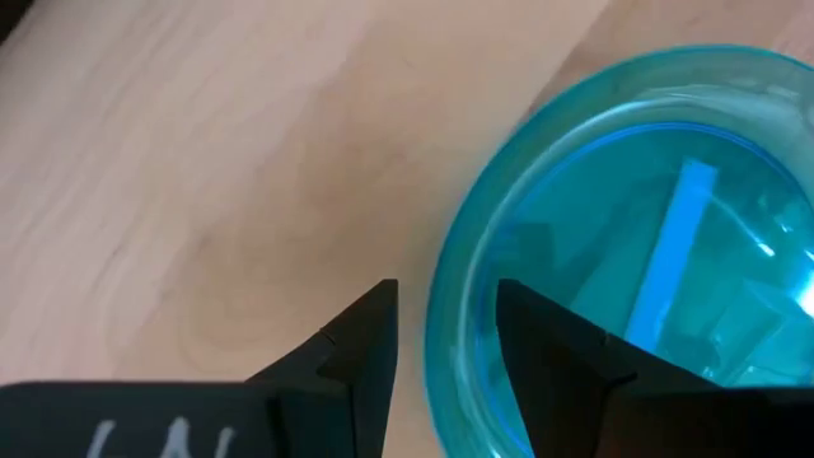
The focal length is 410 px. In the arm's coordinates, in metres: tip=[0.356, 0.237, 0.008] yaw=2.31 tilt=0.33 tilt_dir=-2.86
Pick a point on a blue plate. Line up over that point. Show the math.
Blue plate: pixel (637, 208)
Where the gripper would land: (447, 303)
Gap right in the image ≈ 0.054 m
Gap up in the image ≈ 0.025 m
Image right, in the arm's axes = (cos(yaw), sin(yaw)) = (cos(2.31), sin(2.31)) = (-0.674, 0.739)
Image up, in the arm's axes = (-sin(yaw), cos(yaw)) = (-0.739, -0.674)
Move = gap right * image right + gap up * image up = 0.054 * (-0.674, 0.739) + 0.025 * (-0.739, -0.674) = (-0.055, 0.023) m
Target = tip + move = (0.356, 0.237) + (-0.055, 0.023) = (0.301, 0.260) m
Length of the move = sqrt((-0.055)^2 + 0.023^2) = 0.060 m
Lined up before the move (within 0.02 m)? 0.060 >= 0.02, so no
